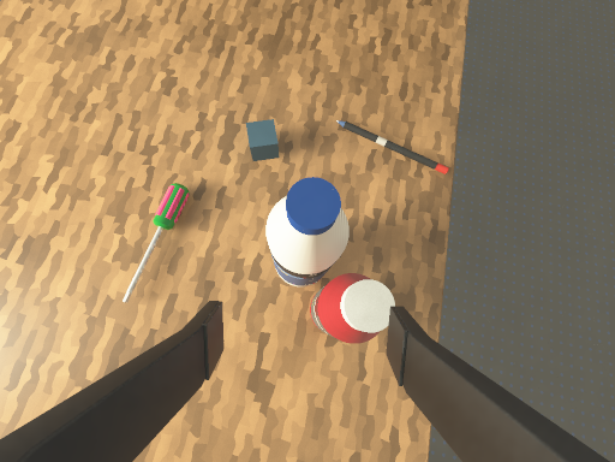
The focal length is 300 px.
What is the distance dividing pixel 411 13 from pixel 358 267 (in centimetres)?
38.0

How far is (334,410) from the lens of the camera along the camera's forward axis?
0.976ft

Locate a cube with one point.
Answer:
[262,140]

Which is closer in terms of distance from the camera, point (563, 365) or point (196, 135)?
point (196, 135)

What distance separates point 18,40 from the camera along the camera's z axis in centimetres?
39.0

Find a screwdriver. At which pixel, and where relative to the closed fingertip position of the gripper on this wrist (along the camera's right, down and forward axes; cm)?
[163,223], offset (-14.9, -4.8, 19.1)

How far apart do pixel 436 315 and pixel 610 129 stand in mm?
1499

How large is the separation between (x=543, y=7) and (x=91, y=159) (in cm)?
192.5

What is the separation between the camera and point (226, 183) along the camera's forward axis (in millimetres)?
354

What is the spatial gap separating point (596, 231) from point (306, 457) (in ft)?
4.427

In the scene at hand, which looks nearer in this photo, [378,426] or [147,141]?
[378,426]

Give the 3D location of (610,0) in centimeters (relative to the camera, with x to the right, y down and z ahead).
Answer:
(142.1, -107.7, 142.5)

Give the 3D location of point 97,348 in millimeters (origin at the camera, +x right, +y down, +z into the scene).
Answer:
(-207, 116, 300)

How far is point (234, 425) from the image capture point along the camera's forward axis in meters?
0.289

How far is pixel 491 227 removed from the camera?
3.565 ft

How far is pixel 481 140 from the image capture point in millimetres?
1182

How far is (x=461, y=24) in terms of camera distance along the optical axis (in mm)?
439

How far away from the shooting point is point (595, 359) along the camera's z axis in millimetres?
986

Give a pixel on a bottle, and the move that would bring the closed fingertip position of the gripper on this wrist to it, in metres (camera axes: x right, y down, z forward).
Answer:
(311, 218), offset (0.003, -0.047, 0.037)

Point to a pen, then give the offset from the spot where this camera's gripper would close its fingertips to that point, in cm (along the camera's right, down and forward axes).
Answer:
(394, 147), offset (10.7, -14.2, 24.5)
